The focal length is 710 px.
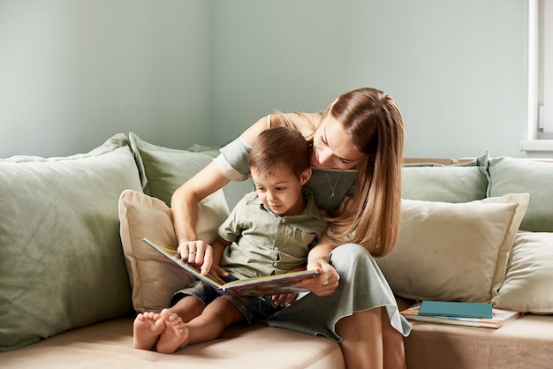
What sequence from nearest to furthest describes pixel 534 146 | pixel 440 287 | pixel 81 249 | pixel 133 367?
pixel 133 367
pixel 81 249
pixel 440 287
pixel 534 146

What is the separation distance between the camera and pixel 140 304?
1.79 m

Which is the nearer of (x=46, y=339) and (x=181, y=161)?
(x=46, y=339)

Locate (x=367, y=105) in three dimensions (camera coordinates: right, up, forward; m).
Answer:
(0.22, 0.19, 1.72)

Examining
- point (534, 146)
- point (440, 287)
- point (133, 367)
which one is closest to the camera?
point (133, 367)

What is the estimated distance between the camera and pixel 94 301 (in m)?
1.73

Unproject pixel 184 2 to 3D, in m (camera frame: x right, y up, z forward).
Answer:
(-0.38, 0.74, 2.88)

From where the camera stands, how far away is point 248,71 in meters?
3.08

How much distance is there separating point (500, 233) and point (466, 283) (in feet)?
0.60

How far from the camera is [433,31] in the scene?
2.75 meters

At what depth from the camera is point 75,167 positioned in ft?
6.03

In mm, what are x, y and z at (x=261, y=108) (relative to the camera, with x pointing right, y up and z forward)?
(-63, 332, 3066)

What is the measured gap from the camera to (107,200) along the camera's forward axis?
1837 millimetres

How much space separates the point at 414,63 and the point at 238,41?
0.79 metres

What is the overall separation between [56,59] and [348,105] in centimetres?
97

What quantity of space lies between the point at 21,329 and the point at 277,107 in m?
1.74

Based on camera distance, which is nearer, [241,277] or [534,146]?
[241,277]

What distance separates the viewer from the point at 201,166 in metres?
2.33

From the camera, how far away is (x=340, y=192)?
191 cm

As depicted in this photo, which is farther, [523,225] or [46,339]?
[523,225]

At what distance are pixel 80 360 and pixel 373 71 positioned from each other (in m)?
1.82

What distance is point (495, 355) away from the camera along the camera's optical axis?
5.72 ft

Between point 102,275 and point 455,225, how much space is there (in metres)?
1.01
